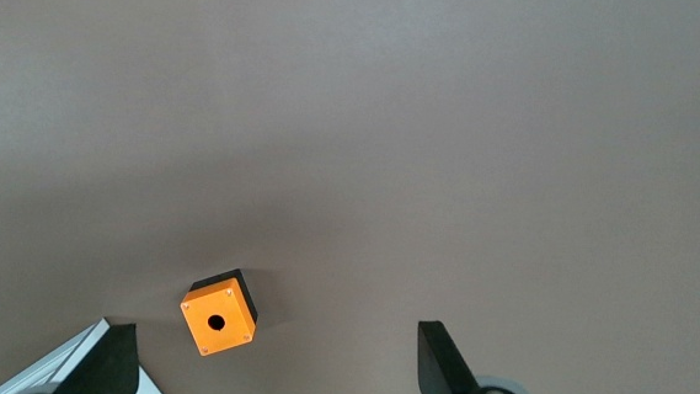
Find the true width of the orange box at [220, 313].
My estimate is 3.3 inches.
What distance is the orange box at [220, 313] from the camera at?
The depth is 23.6 inches.
